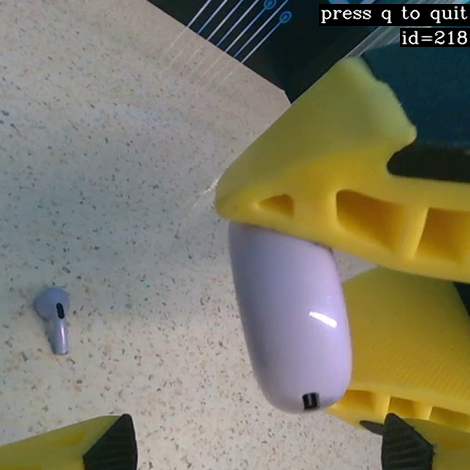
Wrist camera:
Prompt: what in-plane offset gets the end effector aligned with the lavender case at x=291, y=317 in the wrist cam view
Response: 0.6 centimeters right, 2.9 centimeters up

